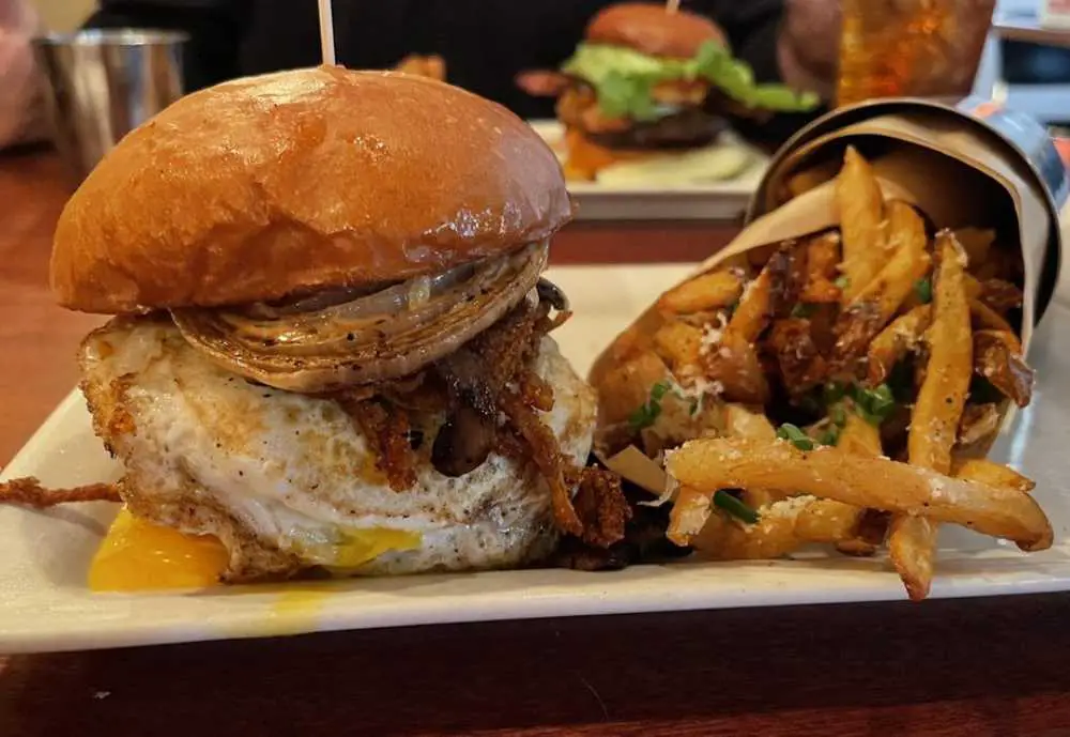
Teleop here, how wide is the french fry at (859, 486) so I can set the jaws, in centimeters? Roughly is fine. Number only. 1
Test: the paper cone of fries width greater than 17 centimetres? no
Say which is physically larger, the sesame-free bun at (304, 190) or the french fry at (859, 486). sesame-free bun
